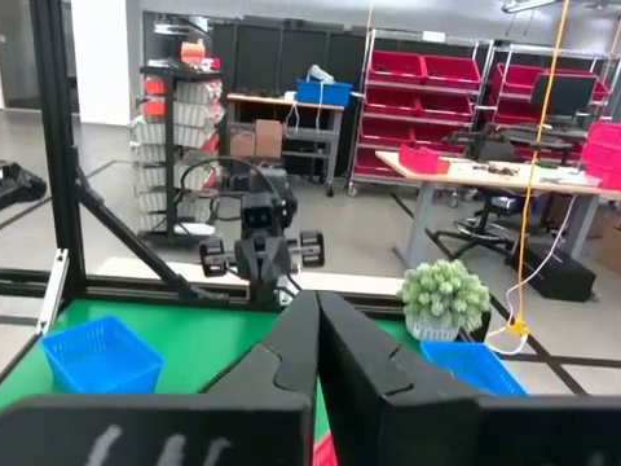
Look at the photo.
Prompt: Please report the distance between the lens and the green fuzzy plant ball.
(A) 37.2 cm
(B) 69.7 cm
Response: B

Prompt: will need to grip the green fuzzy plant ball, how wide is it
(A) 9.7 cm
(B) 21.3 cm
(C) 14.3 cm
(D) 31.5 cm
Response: C

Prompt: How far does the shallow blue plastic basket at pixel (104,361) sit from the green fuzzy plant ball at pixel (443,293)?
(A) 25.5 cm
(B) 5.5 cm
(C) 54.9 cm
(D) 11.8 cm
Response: C

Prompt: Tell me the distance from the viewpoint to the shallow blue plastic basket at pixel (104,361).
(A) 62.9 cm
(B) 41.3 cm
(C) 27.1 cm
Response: A

